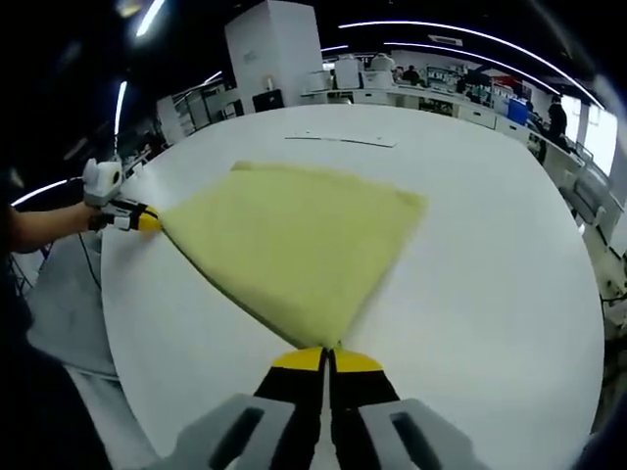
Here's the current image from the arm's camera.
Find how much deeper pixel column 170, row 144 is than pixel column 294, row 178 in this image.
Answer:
Approximately 3.865 metres.
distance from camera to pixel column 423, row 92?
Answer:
1.778 metres, roughly.
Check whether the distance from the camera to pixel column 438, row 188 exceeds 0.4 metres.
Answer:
no
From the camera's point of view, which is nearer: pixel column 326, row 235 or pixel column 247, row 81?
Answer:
Pixel column 326, row 235.
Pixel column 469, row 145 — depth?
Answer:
Roughly 0.381 metres from the viewpoint.
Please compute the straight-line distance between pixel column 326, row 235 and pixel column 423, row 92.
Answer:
Roughly 2.817 metres.
